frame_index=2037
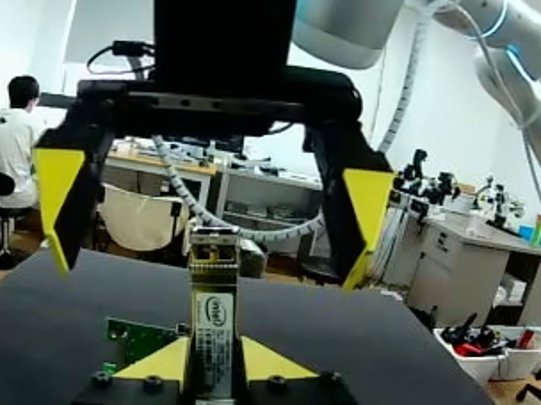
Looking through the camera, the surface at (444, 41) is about 289 centimeters away.
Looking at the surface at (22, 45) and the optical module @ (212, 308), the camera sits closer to the optical module @ (212, 308).
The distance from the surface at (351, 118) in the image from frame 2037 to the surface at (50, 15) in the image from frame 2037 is 352 centimeters.
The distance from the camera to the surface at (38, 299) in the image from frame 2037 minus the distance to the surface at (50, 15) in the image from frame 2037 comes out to -218 centimeters.
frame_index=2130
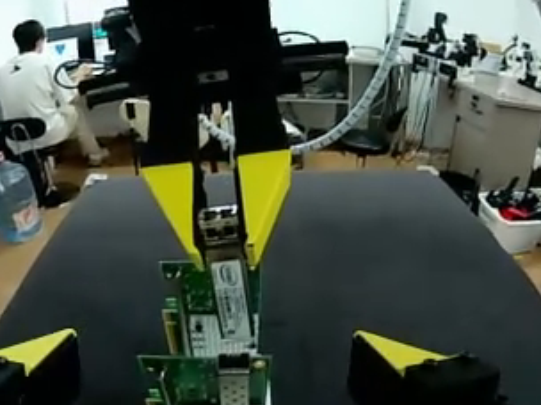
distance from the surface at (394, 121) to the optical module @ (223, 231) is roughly 183 centimeters
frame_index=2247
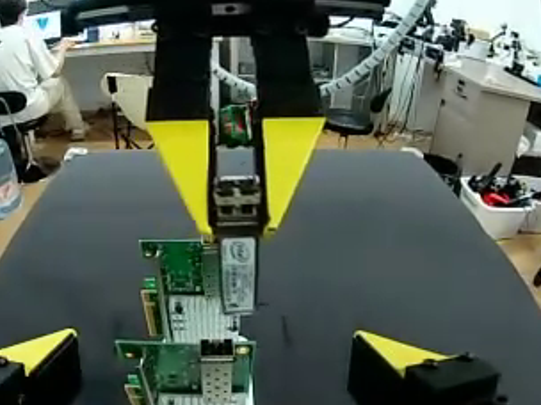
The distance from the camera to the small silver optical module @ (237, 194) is 15 centimeters.
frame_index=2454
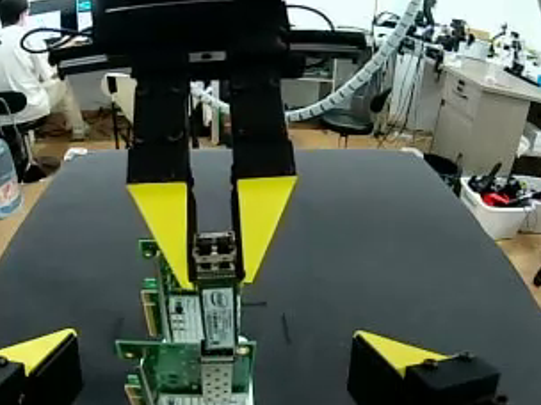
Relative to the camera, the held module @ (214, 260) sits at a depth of 15 centimeters.
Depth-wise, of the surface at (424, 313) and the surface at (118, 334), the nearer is the surface at (118, 334).
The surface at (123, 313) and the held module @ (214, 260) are 25 centimeters apart.
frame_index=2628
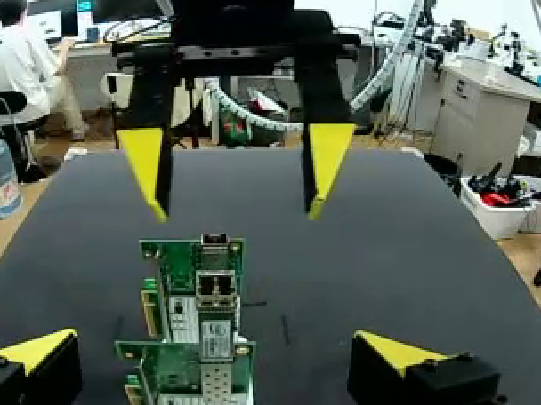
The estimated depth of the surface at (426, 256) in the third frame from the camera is 46 centimeters.
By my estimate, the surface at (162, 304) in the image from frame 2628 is 24 centimeters from the camera.
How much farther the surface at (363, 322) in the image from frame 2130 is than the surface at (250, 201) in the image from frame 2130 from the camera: 22 centimeters.
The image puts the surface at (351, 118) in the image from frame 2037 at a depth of 16 centimeters.
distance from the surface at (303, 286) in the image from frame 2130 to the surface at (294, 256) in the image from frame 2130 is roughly 6 centimeters
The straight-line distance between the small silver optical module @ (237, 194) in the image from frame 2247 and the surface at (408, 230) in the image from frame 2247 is 42 centimeters.
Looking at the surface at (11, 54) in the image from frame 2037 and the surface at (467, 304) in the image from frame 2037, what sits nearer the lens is the surface at (467, 304) in the image from frame 2037.
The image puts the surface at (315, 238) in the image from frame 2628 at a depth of 48 centimeters.
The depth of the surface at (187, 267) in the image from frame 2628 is 23 centimeters.
